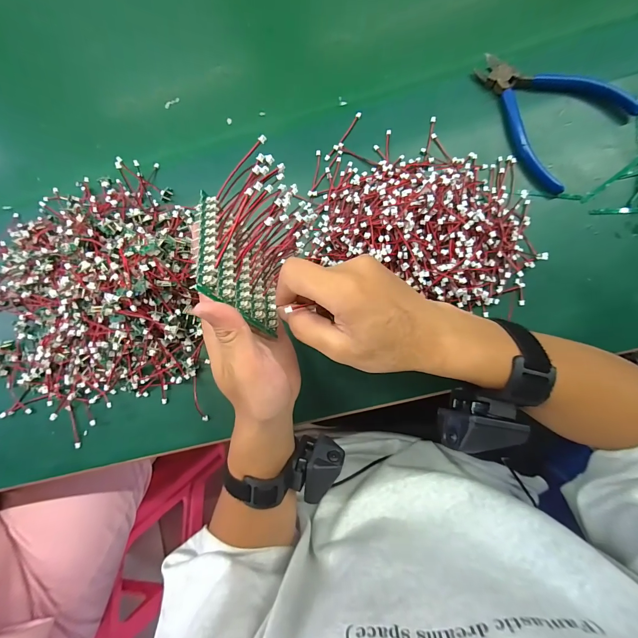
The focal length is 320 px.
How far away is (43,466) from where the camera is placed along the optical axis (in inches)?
13.73

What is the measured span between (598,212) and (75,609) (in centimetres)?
86.6

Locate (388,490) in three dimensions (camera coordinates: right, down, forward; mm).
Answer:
(75, 183, 353)

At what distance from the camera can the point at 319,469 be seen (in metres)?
0.27

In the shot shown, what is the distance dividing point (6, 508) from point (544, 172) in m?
0.82

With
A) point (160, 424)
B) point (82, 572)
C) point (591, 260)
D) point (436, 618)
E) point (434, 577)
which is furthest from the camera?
point (82, 572)

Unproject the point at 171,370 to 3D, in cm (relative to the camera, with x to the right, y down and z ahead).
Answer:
(-15.0, 5.1, 33.3)

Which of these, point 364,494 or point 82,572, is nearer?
point 364,494

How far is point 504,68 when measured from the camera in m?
0.30

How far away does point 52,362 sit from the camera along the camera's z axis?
0.34 m

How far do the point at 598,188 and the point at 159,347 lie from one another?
17.68 inches

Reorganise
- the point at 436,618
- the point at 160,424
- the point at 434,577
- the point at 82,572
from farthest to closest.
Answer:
the point at 82,572 > the point at 160,424 > the point at 434,577 > the point at 436,618

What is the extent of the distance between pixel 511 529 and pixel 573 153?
0.35m

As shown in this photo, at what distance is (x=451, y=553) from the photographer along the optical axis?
27.5 centimetres

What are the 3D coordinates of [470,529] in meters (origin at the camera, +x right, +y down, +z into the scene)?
(0.136, 0.189, 0.294)

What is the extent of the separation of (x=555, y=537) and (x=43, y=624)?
54.9 centimetres

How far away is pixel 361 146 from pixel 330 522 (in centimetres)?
40.7

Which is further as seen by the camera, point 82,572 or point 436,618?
point 82,572

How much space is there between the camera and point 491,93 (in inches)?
12.15

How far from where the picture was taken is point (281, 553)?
1.025ft

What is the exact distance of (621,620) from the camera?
0.654ft

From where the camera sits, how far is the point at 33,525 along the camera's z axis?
0.50 metres

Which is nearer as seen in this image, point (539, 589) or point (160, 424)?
point (539, 589)
